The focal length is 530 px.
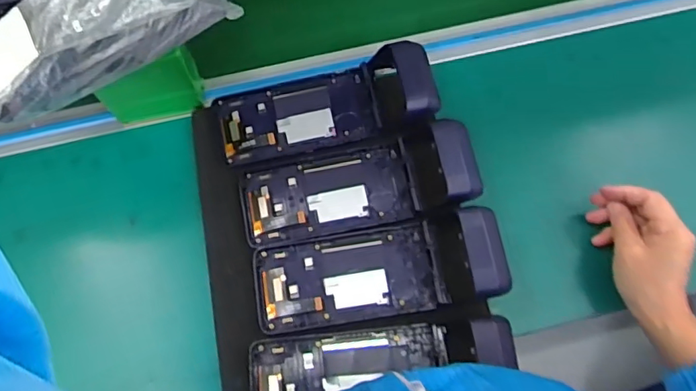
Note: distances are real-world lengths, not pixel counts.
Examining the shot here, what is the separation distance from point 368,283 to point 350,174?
0.110 metres

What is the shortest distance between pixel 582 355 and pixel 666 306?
1.303 m

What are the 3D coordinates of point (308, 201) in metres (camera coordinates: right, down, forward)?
(-0.039, 0.006, 0.522)

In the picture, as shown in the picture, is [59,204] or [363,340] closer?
[363,340]

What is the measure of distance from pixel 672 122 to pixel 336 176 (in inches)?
32.03

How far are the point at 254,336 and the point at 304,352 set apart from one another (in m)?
0.047

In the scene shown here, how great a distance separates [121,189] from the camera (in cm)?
56.2

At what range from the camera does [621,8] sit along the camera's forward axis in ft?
1.980

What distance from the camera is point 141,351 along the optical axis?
0.579m

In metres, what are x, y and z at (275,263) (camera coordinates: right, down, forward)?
(-0.068, 0.064, 0.498)

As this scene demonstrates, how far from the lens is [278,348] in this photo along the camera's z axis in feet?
1.542

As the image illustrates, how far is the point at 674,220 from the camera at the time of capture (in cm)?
45.1

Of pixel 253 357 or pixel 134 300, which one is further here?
pixel 134 300

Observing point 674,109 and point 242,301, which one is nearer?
point 242,301

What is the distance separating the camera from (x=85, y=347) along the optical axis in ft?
1.856

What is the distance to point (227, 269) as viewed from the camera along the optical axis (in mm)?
499

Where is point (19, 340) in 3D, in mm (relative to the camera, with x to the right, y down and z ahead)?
(-143, 63, 230)

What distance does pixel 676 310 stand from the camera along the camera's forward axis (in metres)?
0.445

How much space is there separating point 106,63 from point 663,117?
99.8cm

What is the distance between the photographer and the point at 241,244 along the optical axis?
0.504m

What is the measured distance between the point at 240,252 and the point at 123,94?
18.7 centimetres

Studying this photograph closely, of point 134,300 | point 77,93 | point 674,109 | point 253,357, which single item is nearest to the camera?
point 77,93

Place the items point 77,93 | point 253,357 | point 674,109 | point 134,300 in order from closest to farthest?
point 77,93, point 253,357, point 134,300, point 674,109
